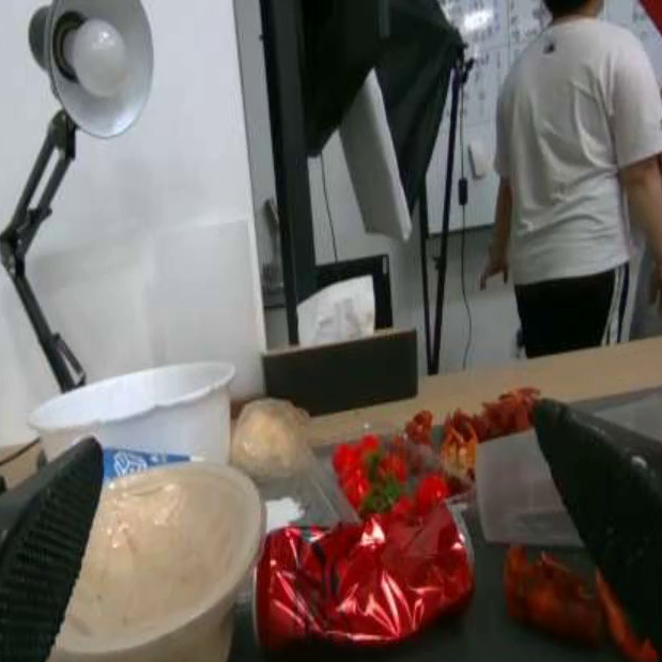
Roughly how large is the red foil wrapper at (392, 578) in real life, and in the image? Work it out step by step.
True size ≈ 12.8 cm
Edges: (253, 598), (471, 567)
Size in the image = √((471 - 253)² + (598 - 567)²) = 220 px
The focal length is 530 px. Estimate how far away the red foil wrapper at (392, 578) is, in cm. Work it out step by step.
Depth = focal length × true size / size in the image = 530 × 12.8 / 220 = 30.8 cm
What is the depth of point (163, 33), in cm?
79.9
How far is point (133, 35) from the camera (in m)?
0.562
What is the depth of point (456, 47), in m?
1.458
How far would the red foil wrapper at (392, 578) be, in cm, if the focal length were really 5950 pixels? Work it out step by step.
Depth = focal length × true size / size in the image = 5950 × 12.8 / 220 = 346.2 cm
